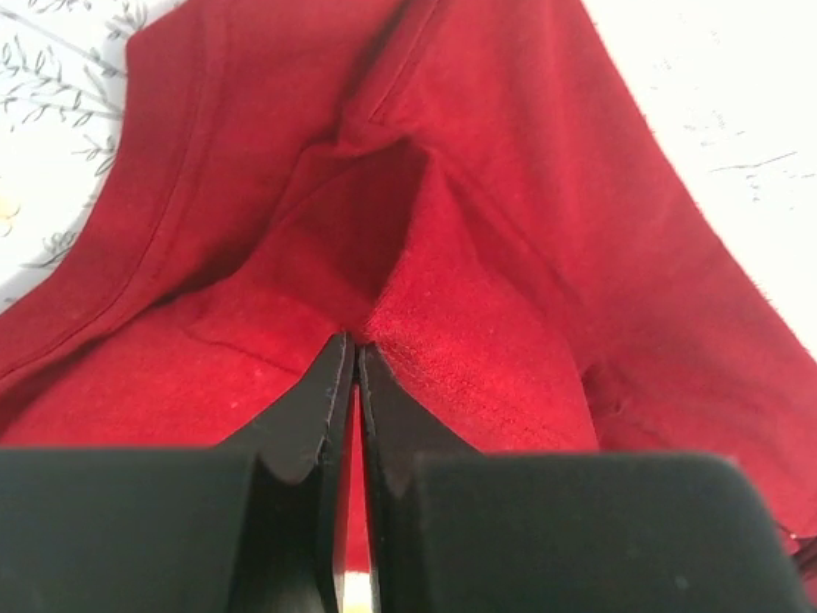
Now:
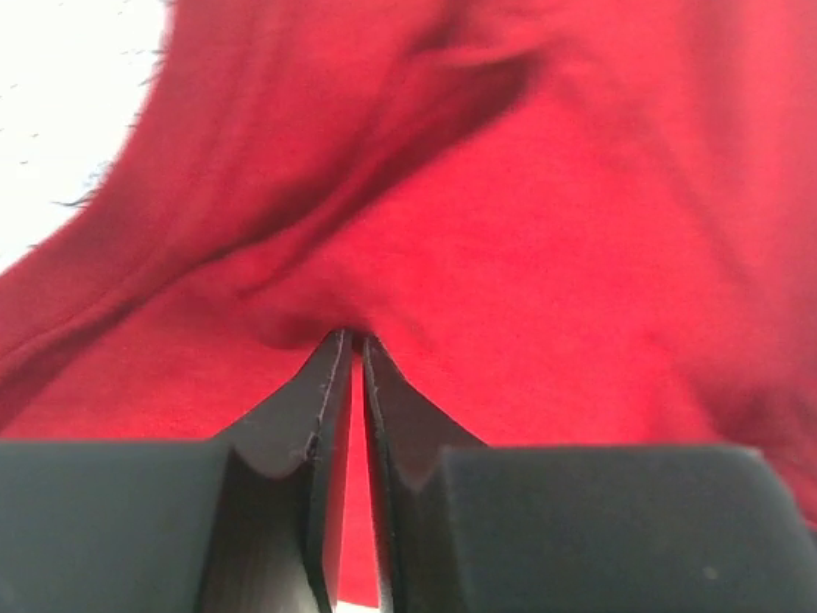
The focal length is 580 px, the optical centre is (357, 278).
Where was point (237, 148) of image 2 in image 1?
[175, 218]
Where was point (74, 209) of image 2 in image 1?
[44, 270]
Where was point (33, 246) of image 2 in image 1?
[8, 300]
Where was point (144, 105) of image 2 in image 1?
[100, 189]
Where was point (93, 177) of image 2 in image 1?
[57, 245]
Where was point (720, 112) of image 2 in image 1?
[532, 172]
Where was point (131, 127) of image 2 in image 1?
[90, 206]
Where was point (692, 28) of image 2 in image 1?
[505, 118]
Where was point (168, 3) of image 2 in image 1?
[117, 116]
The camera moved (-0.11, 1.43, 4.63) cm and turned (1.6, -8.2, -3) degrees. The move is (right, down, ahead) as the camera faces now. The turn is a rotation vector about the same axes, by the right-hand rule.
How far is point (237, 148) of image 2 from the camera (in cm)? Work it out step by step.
Same point in image 1: (175, 218)
Lens distortion: small
Corrected for the turn = (175, 218) rotated by (-1.6, 8.2, 3) degrees = (266, 229)
Parallax in y = 229 - 148 = 81 px
Pixels from centre = 229 - 278 = -49 px
Depth = (focal length · move down - pixels from centre · move ahead) / parallax = (580 · 1.43 - (-49) · 4.63) / 81 = (829.4 - (-226.87)) / 81 = 1056.27 / 81 = 13.0 cm
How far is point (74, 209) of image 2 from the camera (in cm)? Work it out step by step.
Same point in image 1: (44, 270)
Lens distortion: small
Corrected for the turn = (44, 270) rotated by (-1.6, 8.2, 3) degrees = (145, 273)
Parallax in x = 145 - 74 = 71 px
Pixels from centre = 145 - 357 = -212 px
Depth = (focal length · move right - pixels from centre · move ahead) / parallax = (580 · (-0.11) - (-212) · 4.63) / 71 = (-63.8 - (-981.56)) / 71 = 917.76 / 71 = 12.9 cm
